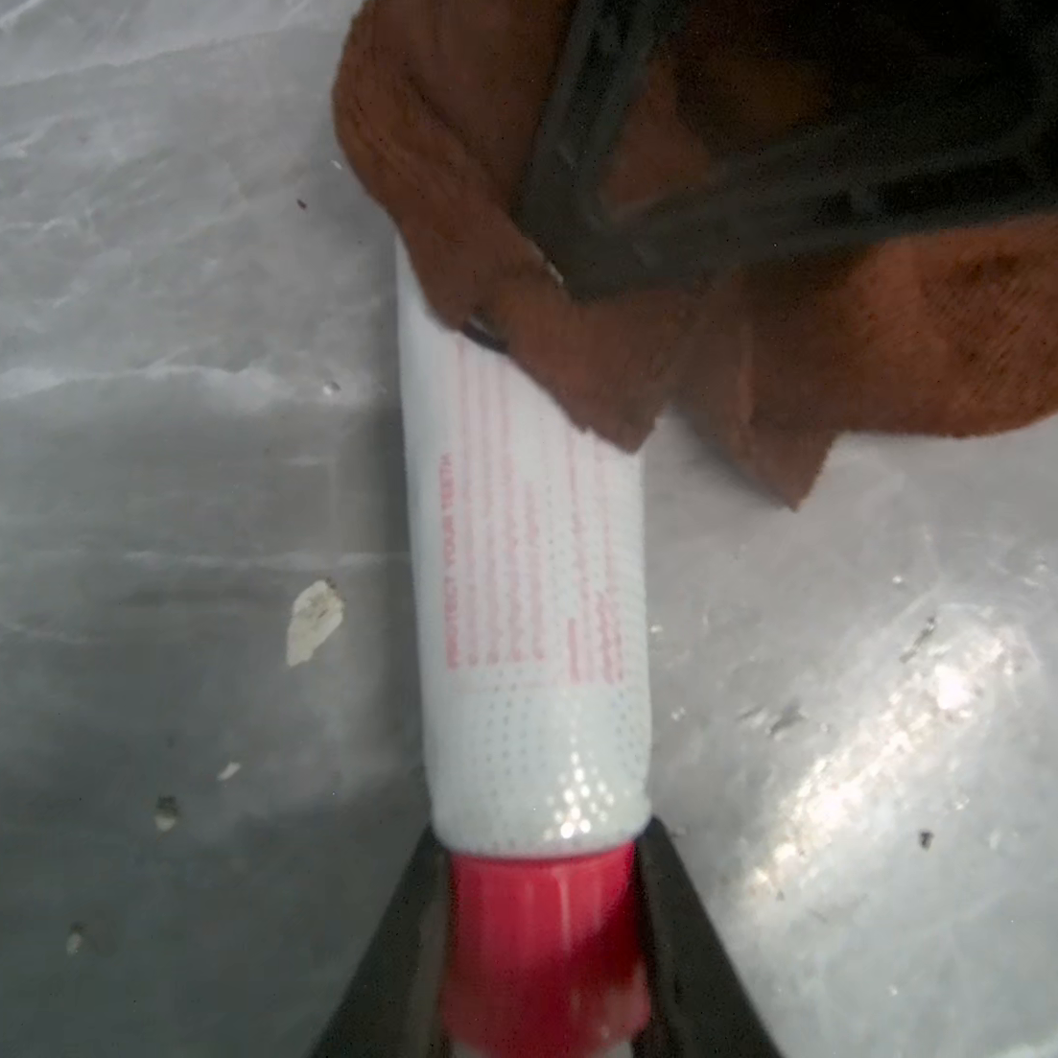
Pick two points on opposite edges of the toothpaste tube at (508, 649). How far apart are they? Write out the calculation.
Physical span: about 3.1 cm
Opposite edges: (419, 655), (646, 641)
Span in pixels = sqrt((646 - 419)^2 + (655 - 641)^2) = 227 px
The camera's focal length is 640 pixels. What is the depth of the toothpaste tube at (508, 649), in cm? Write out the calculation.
Distance = focal length * physical span / span in pixels = 640 * 3.1 / 227 = 8.7 cm
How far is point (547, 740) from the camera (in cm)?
8.0
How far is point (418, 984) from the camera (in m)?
0.063
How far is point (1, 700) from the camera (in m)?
0.107
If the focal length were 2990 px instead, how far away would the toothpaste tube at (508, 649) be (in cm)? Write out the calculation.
Distance = focal length * physical span / span in pixels = 2990 * 3.1 / 227 = 40.8 cm
